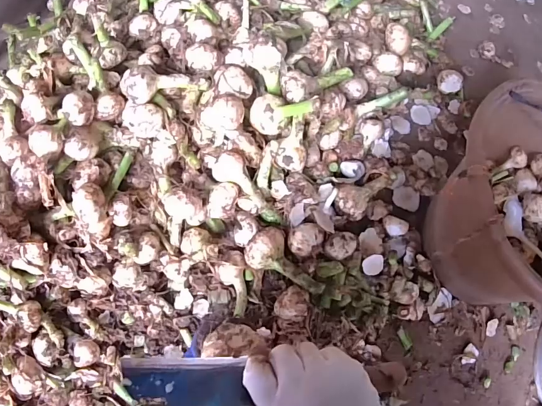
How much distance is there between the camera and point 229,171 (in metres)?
0.572

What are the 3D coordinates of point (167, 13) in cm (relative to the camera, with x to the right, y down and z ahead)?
(-17.0, -33.2, 59.5)

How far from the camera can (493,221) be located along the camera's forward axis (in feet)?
1.092

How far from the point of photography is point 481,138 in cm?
36.1

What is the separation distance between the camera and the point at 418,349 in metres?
0.566

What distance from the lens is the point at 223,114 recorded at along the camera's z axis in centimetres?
52.9

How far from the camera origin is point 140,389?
0.261 m

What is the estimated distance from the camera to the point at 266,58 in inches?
21.32

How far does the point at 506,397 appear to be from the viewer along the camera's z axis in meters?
0.518

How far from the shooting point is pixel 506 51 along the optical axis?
801 mm
